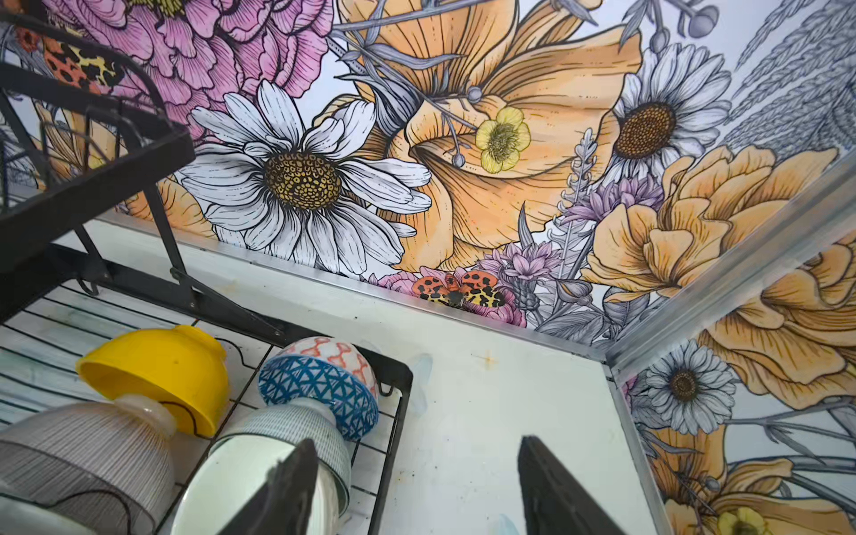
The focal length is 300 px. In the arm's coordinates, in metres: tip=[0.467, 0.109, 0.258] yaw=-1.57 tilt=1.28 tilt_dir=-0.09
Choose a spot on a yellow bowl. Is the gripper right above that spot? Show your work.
Yellow bowl: at (165, 364)
Where the gripper would land: below the picture
Offset right in the picture ≈ -0.154 m
Offset up in the picture ≈ 0.090 m
Picture right, in the arm's axes = (cos(yaw), sin(yaw)) = (cos(-1.57), sin(-1.57)) = (0.001, -1.000)
Picture up, in the arm's axes = (-sin(yaw), cos(yaw)) = (1.000, 0.001)
Move = offset right × picture right + offset up × picture up = -0.154 × (0.001, -1.000) + 0.090 × (1.000, 0.001) = (0.090, 0.154) m
Target = tip + move = (0.467, 0.109) + (0.090, 0.154) = (0.557, 0.263) m
Length of the move = √(0.090² + 0.154²) = 0.178 m
Lined up (within 0.02 m)? 0.178 ≥ 0.02, so no
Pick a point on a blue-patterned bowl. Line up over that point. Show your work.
Blue-patterned bowl: at (292, 376)
Where the gripper would land: below the picture
Offset right in the picture ≈ -0.064 m
Offset up in the picture ≈ 0.095 m
Picture right, in the arm's axes = (cos(yaw), sin(yaw)) = (cos(-1.57), sin(-1.57)) = (0.001, -1.000)
Picture up, in the arm's axes = (-sin(yaw), cos(yaw)) = (1.000, 0.001)
Move = offset right × picture right + offset up × picture up = -0.064 × (0.001, -1.000) + 0.095 × (1.000, 0.001) = (0.095, 0.064) m
Target = tip + move = (0.467, 0.109) + (0.095, 0.064) = (0.562, 0.173) m
Length of the move = √(0.095² + 0.064²) = 0.115 m
Lined up before the move (within 0.02 m)? 0.115 ≥ 0.02, so no
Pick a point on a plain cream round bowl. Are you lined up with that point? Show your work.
Plain cream round bowl: at (230, 476)
Where the gripper would land: below the picture
Offset right in the picture ≈ -0.087 m
Offset up in the picture ≈ 0.029 m
Picture right, in the arm's axes = (cos(yaw), sin(yaw)) = (cos(-1.57), sin(-1.57)) = (0.001, -1.000)
Picture up, in the arm's axes = (-sin(yaw), cos(yaw)) = (1.000, 0.001)
Move = offset right × picture right + offset up × picture up = -0.087 × (0.001, -1.000) + 0.029 × (1.000, 0.001) = (0.029, 0.087) m
Target = tip + move = (0.467, 0.109) + (0.029, 0.087) = (0.496, 0.196) m
Length of the move = √(0.029² + 0.087²) = 0.092 m
Lined up (within 0.02 m)? 0.092 ≥ 0.02, so no
